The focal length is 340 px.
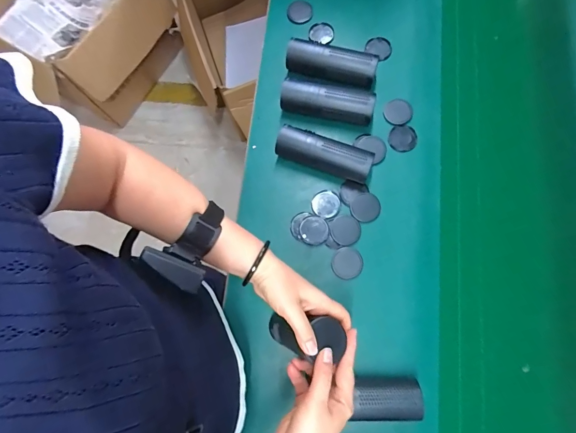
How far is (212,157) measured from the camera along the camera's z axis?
1.436 m

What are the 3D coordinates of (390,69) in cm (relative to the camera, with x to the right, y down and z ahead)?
(19.5, -28.0, 63.6)

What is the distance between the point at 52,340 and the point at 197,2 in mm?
1668

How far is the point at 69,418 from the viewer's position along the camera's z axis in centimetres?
16.3

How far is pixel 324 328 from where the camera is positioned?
0.384 metres

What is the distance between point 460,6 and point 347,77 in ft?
0.992

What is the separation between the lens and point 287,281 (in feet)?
1.257

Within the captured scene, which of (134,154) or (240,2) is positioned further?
(240,2)

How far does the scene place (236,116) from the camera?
111.5 centimetres

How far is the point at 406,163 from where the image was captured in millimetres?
595

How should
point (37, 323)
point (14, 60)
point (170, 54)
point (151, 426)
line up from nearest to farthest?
1. point (37, 323)
2. point (151, 426)
3. point (14, 60)
4. point (170, 54)

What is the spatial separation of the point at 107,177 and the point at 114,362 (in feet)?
0.644

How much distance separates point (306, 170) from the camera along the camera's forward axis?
1.953 ft

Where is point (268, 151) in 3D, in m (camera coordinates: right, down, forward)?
(-0.035, -0.118, 0.610)

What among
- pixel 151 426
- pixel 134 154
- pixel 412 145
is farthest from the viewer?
pixel 412 145

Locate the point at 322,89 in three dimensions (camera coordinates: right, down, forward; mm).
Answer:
(60, -220, 582)

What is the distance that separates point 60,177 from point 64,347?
0.128 metres

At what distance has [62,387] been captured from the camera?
160 millimetres

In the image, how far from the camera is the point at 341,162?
54.9 centimetres

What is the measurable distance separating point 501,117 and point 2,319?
749 mm

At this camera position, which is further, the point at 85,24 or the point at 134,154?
the point at 85,24

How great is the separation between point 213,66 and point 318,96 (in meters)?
1.308

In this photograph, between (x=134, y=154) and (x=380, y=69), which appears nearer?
(x=134, y=154)
